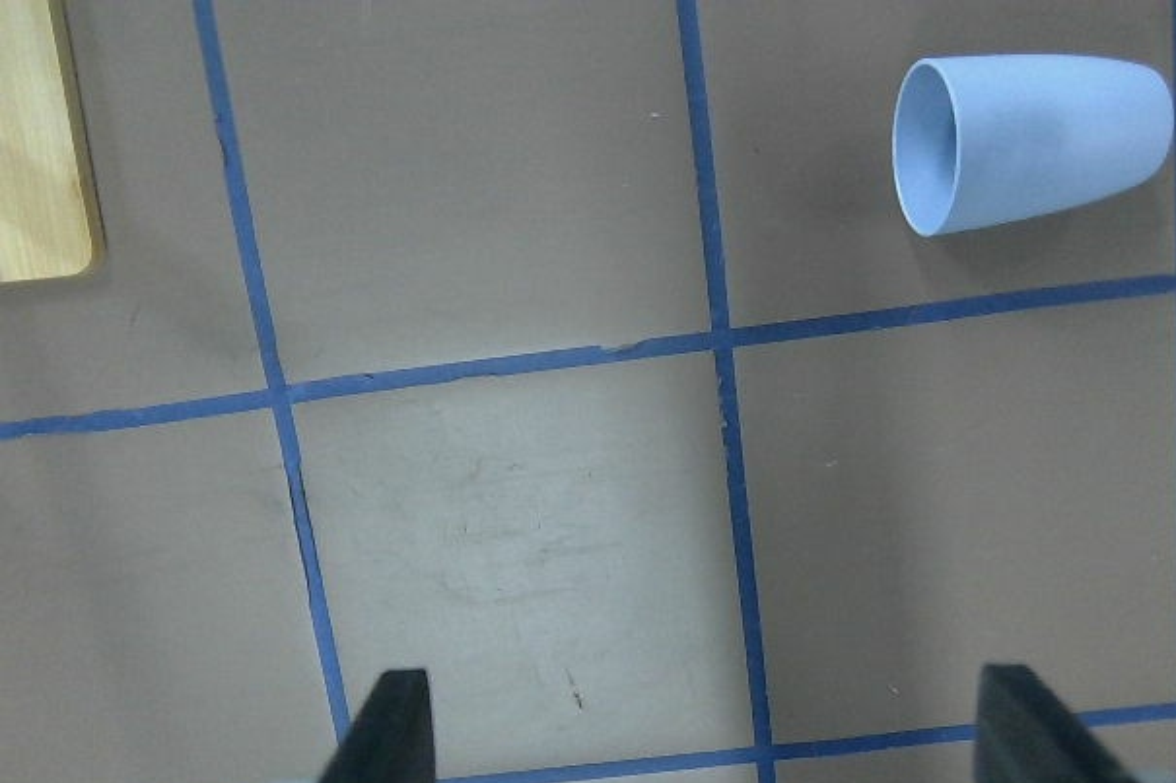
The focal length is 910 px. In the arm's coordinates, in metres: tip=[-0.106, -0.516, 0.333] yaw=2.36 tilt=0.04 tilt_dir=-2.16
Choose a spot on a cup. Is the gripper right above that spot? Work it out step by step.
Cup: at (1003, 136)
Spot straight below the gripper: (678, 433)
Offset right in the image ~ 0.139 m
Offset up in the image ~ 0.135 m
Image right, in the arm's axes = (cos(yaw), sin(yaw)) = (cos(2.36), sin(2.36)) = (-0.710, 0.704)
Image up, in the arm's axes = (-sin(yaw), cos(yaw)) = (-0.704, -0.710)
Move = offset right * image right + offset up * image up = 0.139 * (-0.710, 0.704) + 0.135 * (-0.704, -0.710) = (-0.194, 0.002) m
Goal = tip + move = (-0.106, -0.516) + (-0.194, 0.002) = (-0.300, -0.514) m
Distance to move = sqrt((-0.194)**2 + 0.002**2) = 0.194 m
Lined up (within 0.02 m)? 0.194 >= 0.02, so no
